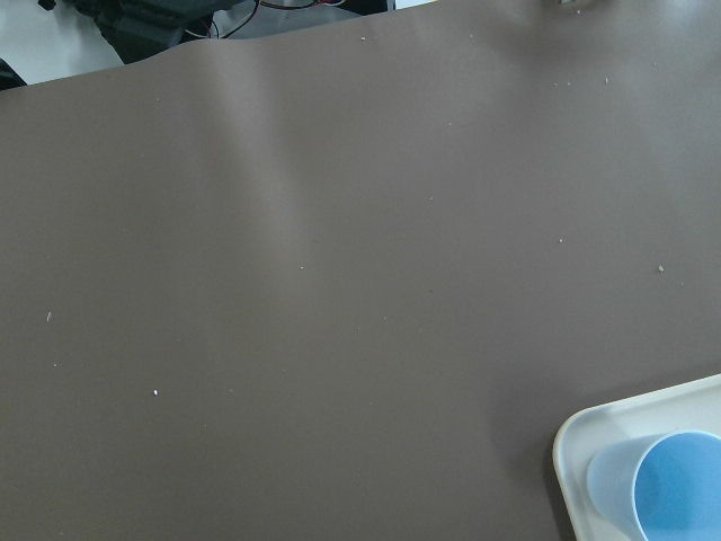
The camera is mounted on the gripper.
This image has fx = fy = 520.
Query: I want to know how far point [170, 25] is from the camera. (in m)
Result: 0.44 metres.
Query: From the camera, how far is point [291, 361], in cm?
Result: 39 centimetres.
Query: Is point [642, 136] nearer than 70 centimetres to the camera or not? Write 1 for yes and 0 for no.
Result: 1
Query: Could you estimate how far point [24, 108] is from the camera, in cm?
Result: 43 centimetres.
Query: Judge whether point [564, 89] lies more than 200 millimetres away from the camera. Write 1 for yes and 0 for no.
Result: 1
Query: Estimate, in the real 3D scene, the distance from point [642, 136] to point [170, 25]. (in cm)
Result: 41 centimetres.
